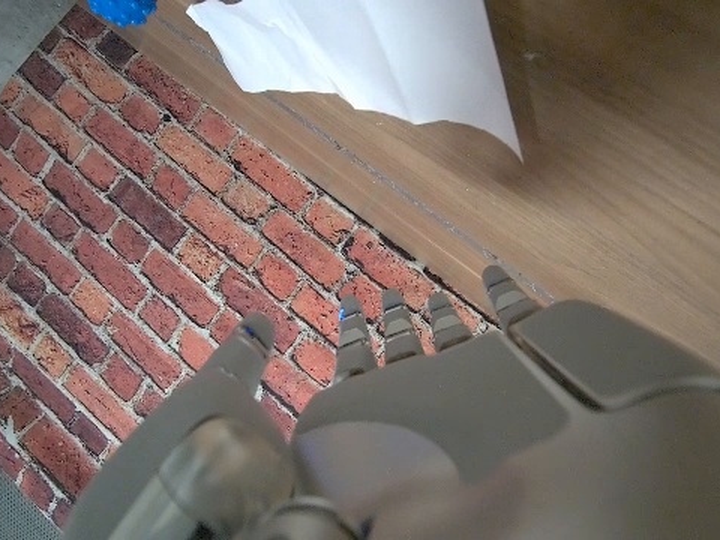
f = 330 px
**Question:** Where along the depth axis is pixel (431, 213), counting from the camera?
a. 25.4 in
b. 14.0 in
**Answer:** b.

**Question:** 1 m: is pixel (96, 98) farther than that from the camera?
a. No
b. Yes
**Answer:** a.

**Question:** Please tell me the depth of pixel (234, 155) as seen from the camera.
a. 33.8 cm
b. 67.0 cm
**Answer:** b.

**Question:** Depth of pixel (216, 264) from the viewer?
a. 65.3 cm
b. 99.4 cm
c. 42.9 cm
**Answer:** a.

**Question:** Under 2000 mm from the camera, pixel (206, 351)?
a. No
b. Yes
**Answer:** b.

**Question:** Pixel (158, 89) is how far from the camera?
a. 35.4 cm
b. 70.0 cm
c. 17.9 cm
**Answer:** b.

